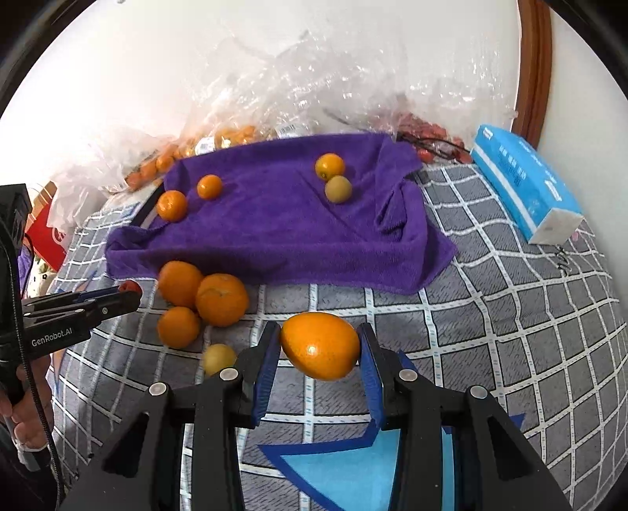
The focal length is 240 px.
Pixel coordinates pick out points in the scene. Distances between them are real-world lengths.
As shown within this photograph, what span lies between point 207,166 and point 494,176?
1.298ft

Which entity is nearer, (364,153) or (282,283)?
(282,283)

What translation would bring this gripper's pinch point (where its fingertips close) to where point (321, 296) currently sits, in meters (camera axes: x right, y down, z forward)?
(0.001, -0.014, 0.054)

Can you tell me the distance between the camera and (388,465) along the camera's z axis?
0.333ft

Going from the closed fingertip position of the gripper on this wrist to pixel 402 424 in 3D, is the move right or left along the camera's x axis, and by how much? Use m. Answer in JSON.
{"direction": "right", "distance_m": 0.026}

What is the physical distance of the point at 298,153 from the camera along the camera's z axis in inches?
11.84

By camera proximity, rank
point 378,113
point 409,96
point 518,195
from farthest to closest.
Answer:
point 409,96 → point 378,113 → point 518,195

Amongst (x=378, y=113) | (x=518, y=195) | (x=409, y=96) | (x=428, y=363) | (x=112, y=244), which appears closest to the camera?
(x=428, y=363)

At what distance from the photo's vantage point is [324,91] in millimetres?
262

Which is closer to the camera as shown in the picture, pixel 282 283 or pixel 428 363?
pixel 428 363

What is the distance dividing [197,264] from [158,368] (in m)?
0.096

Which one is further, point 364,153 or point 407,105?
point 407,105

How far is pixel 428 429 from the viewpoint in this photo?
5.0cm

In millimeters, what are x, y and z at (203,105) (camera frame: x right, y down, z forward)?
(-204, -287, 323)

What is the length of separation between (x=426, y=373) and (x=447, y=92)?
415mm

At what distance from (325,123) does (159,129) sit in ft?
1.351

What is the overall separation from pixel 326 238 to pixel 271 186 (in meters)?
0.119

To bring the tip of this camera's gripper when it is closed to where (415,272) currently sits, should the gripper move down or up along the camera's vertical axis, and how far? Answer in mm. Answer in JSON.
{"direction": "up", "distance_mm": 33}

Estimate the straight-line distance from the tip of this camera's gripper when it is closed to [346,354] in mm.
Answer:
34

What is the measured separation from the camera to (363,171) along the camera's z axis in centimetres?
27.2

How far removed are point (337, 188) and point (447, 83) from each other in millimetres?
323

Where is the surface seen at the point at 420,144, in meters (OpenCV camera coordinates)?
(0.143, -0.173, 0.286)

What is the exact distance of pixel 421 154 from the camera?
0.284 meters

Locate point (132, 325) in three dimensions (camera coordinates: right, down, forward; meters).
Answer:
(-0.187, 0.058, 0.185)

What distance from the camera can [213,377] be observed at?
2.80 inches

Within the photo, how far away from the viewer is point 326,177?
259 mm

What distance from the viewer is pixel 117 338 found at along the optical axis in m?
0.175
